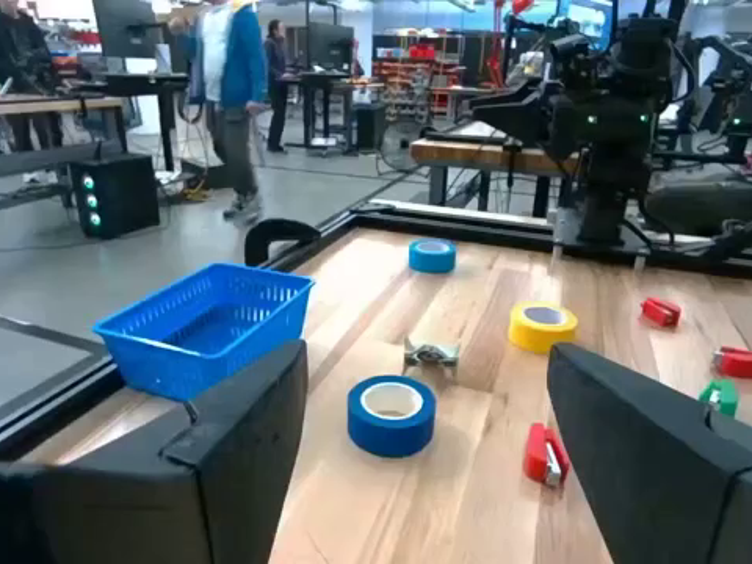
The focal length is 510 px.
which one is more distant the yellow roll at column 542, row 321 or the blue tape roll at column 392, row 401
The yellow roll.
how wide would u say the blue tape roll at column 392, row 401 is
5.8 centimeters.
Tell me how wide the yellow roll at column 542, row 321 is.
5.8 centimeters.
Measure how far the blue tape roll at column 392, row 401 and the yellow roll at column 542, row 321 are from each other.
20.3 centimeters.
